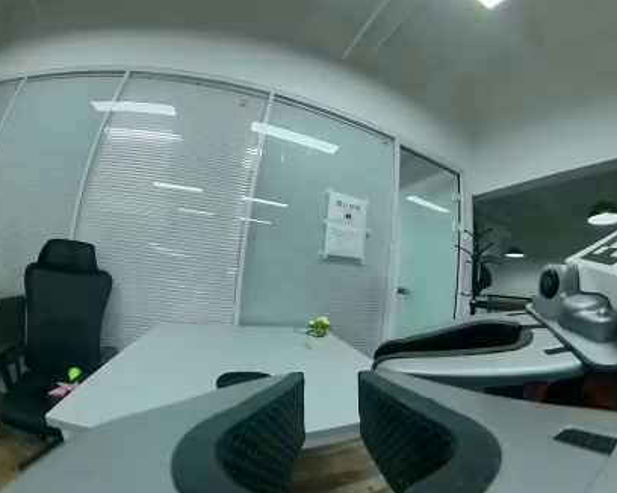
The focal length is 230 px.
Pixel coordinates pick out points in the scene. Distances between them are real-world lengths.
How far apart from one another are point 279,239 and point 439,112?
2140mm

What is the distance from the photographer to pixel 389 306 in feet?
5.22

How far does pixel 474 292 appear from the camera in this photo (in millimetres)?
1687

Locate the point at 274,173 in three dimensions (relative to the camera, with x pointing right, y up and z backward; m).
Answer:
(-0.220, 0.470, -1.438)

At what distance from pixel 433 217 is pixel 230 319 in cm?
183.5

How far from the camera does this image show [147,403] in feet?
1.35

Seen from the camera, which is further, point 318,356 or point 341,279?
point 341,279

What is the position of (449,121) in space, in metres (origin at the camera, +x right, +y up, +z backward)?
(1.483, 1.380, -2.045)

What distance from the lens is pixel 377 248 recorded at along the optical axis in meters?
1.61

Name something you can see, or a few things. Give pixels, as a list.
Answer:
- case [242, 378]

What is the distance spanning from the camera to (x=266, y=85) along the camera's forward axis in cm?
147.2

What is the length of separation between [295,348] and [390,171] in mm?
1485

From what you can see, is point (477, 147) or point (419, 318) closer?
point (419, 318)

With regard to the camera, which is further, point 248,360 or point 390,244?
point 390,244

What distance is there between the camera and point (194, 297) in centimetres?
122.7

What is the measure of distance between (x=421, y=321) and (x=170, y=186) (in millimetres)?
2086

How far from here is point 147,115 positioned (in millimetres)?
1199

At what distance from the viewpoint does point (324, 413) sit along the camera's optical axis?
1.539ft
